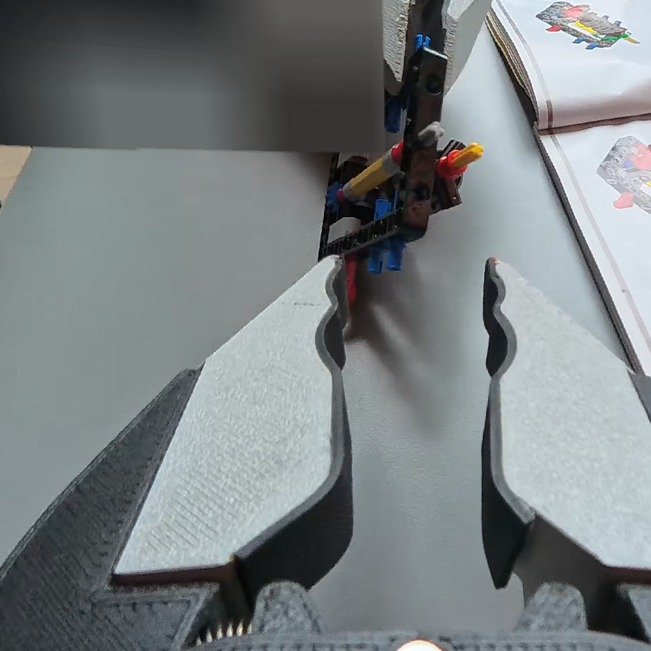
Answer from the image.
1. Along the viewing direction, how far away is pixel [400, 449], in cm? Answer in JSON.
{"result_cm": 17.6}
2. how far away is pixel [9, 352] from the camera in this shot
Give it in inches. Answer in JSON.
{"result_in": 9.5}
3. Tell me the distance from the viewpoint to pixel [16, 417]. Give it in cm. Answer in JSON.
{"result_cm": 22.1}
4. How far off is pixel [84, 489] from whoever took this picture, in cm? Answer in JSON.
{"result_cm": 8.0}
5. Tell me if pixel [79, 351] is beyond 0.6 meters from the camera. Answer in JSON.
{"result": false}
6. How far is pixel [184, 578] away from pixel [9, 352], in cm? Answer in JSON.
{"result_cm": 20.5}
